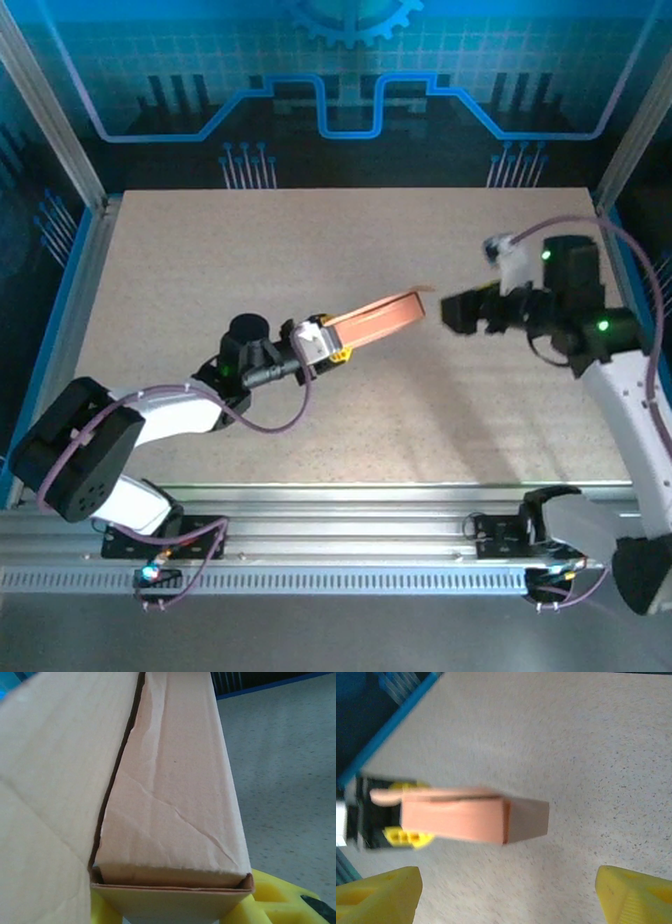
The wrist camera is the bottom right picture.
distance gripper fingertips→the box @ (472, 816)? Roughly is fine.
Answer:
The distance separating the box @ (472, 816) from the fingertips is 10 cm.
